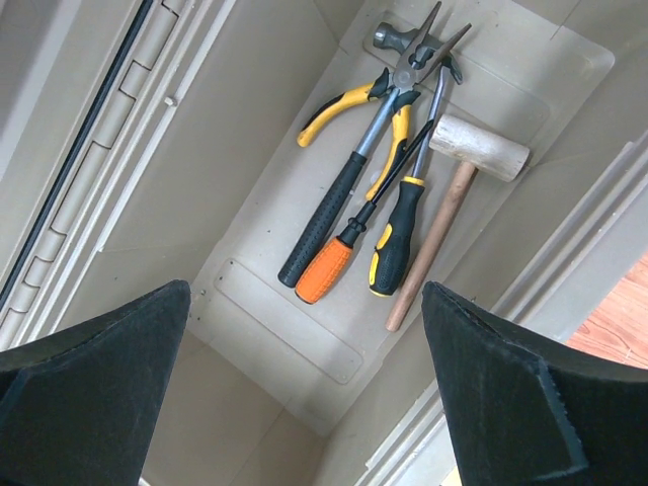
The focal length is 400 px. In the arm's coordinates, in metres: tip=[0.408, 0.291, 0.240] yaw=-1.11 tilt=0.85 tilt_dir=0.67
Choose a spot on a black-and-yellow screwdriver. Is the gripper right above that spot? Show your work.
Black-and-yellow screwdriver: at (390, 258)
Going straight down, the gripper lands at: (369, 253)
Error right in the image ≈ 0.020 m
Error up in the image ≈ -0.002 m
Image right, in the arm's axes = (cos(yaw), sin(yaw)) = (cos(-1.11), sin(-1.11)) = (0.445, -0.896)
Image up, in the arm's axes = (-sin(yaw), cos(yaw)) = (0.896, 0.445)
Move = error right × image right + error up × image up = 0.020 × (0.445, -0.896) + (-0.002) × (0.896, 0.445) = (0.007, -0.019) m
Goal = tip + move = (0.408, 0.291) + (0.007, -0.019) = (0.415, 0.272) m
Length of the move = √(0.007² + (-0.019)²) = 0.02025 m
Lined up (within 0.02 m)? 0.02025 ≥ 0.02, so no
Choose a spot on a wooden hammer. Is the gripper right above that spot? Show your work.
Wooden hammer: at (480, 149)
Going straight down, the gripper lands at: (369, 253)
Error right in the image ≈ 0.089 m
Error up in the image ≈ 0.083 m
Image right, in the arm's axes = (cos(yaw), sin(yaw)) = (cos(-1.11), sin(-1.11)) = (0.445, -0.896)
Image up, in the arm's axes = (-sin(yaw), cos(yaw)) = (0.896, 0.445)
Move = error right × image right + error up × image up = 0.089 × (0.445, -0.896) + 0.083 × (0.896, 0.445) = (0.114, -0.043) m
Goal = tip + move = (0.408, 0.291) + (0.114, -0.043) = (0.522, 0.248) m
Length of the move = √(0.114² + (-0.043)²) = 0.122 m
Lined up (within 0.02 m)? 0.122 ≥ 0.02, so no
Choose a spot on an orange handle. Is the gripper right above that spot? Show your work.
Orange handle: at (322, 272)
Going straight down, the gripper lands at: (369, 253)
Error right in the image ≈ -0.038 m
Error up in the image ≈ -0.017 m
Image right, in the arm's axes = (cos(yaw), sin(yaw)) = (cos(-1.11), sin(-1.11)) = (0.445, -0.896)
Image up, in the arm's axes = (-sin(yaw), cos(yaw)) = (0.896, 0.445)
Move = error right × image right + error up × image up = -0.038 × (0.445, -0.896) + (-0.017) × (0.896, 0.445) = (-0.032, 0.026) m
Goal = tip + move = (0.408, 0.291) + (-0.032, 0.026) = (0.376, 0.317) m
Length of the move = √((-0.032)² + 0.026²) = 0.041 m
Lined up (within 0.02 m)? 0.041 ≥ 0.02, so no
